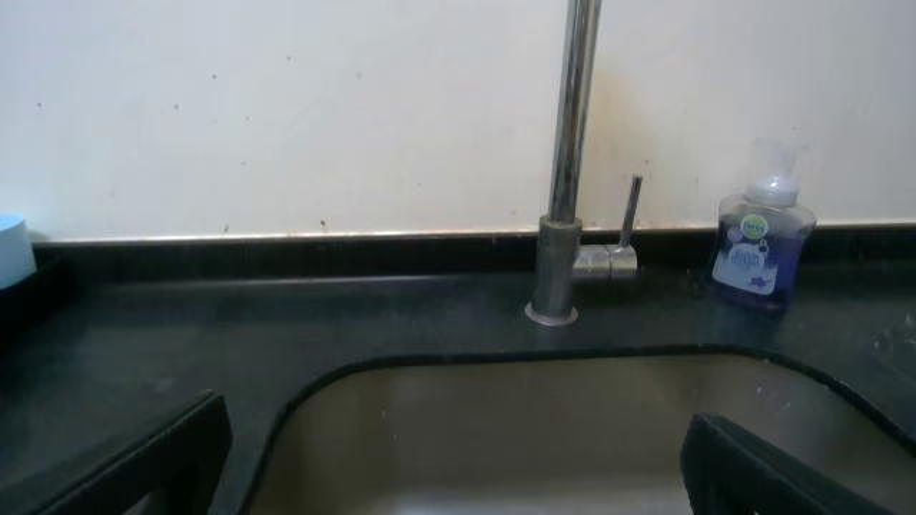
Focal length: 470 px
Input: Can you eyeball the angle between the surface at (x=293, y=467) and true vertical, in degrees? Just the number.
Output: 11
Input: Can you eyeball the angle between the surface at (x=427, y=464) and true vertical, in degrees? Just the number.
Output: 10
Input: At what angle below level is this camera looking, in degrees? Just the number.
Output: 26
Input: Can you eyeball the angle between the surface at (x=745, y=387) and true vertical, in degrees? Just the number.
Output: 20
